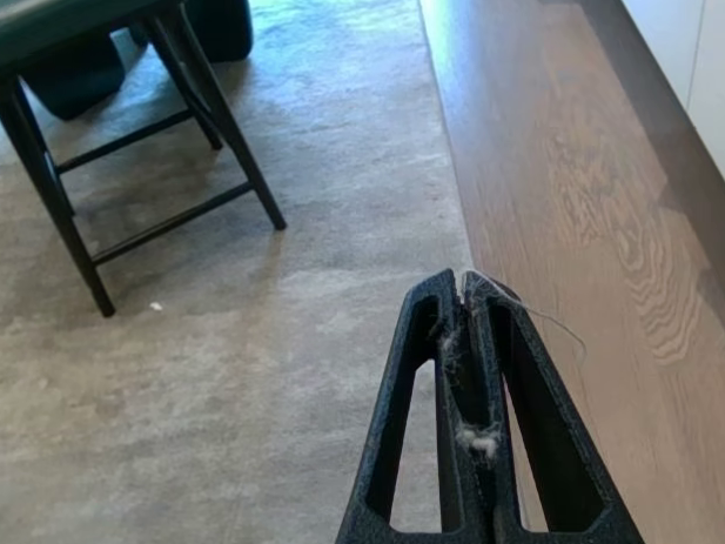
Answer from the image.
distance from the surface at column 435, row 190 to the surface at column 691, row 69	2 feet
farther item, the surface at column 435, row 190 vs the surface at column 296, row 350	the surface at column 435, row 190
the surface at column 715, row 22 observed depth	4 feet
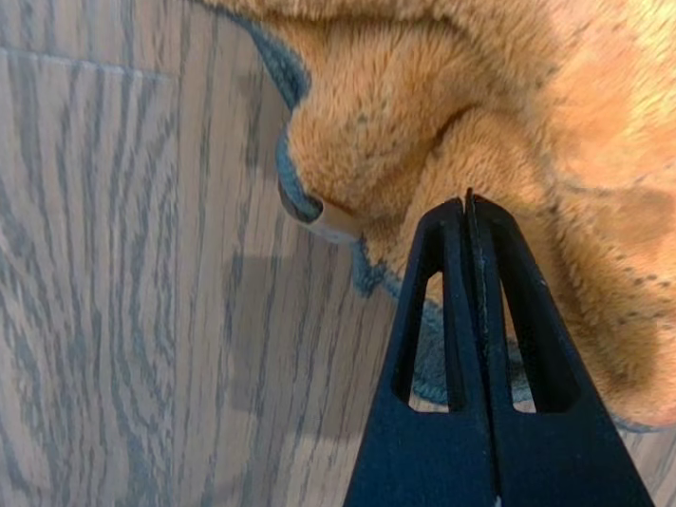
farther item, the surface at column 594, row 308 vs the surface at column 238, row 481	the surface at column 238, row 481
